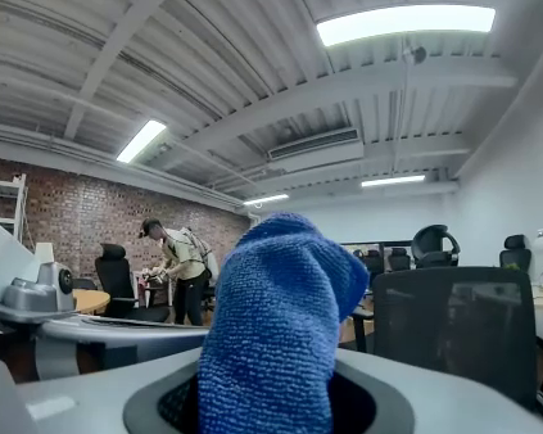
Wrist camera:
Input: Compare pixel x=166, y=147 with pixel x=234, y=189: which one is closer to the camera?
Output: Pixel x=166, y=147
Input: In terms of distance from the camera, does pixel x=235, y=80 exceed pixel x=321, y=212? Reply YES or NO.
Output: NO
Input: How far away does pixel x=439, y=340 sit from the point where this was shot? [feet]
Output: Roughly 1.1 feet
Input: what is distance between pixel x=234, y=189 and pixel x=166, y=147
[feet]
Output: Roughly 7.6 feet
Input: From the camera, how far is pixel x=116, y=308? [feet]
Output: Roughly 4.3 feet
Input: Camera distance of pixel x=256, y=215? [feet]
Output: Roughly 19.5 feet
